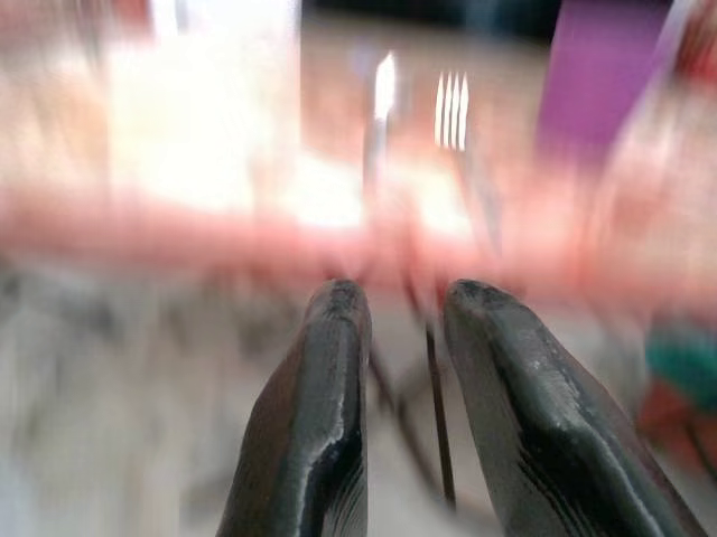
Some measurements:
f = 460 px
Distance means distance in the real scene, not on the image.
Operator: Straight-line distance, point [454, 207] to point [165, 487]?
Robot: Approx. 80.6 centimetres
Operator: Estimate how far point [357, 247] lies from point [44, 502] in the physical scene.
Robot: Approx. 88.5 centimetres
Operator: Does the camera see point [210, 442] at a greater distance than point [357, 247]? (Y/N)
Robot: Y
